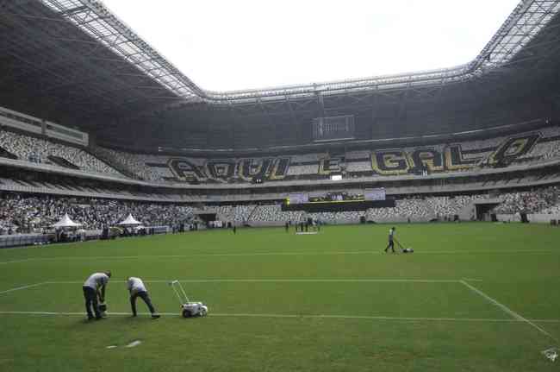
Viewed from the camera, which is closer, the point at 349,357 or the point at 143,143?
the point at 349,357

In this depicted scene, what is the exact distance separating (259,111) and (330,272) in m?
57.9

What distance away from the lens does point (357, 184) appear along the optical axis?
235ft

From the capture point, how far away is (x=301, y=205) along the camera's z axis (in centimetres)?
6631

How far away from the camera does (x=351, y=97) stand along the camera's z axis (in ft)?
204

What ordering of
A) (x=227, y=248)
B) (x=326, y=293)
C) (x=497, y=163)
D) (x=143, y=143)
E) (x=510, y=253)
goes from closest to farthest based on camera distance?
(x=326, y=293) → (x=510, y=253) → (x=227, y=248) → (x=497, y=163) → (x=143, y=143)

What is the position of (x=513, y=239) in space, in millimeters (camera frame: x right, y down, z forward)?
(15328, 3513, 23969)

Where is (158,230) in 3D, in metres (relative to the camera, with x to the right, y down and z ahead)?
(-17.24, 6.38, 51.91)

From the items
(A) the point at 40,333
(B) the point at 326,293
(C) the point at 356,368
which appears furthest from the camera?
(B) the point at 326,293

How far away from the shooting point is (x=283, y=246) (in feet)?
81.8

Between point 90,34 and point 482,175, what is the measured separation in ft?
205

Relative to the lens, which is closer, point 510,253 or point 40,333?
point 40,333

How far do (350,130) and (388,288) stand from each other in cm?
6018

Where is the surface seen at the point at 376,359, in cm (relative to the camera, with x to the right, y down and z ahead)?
(142, 256, 538)

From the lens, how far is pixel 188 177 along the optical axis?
75062mm

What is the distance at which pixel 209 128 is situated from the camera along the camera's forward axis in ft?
256

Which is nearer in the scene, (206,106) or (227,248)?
(227,248)

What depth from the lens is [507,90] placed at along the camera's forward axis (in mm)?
58906

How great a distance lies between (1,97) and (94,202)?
17.0m

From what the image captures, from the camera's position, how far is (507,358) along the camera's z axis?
5.27 m

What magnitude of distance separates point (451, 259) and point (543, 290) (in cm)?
638

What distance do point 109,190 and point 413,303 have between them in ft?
189

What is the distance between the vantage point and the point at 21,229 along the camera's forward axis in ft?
114
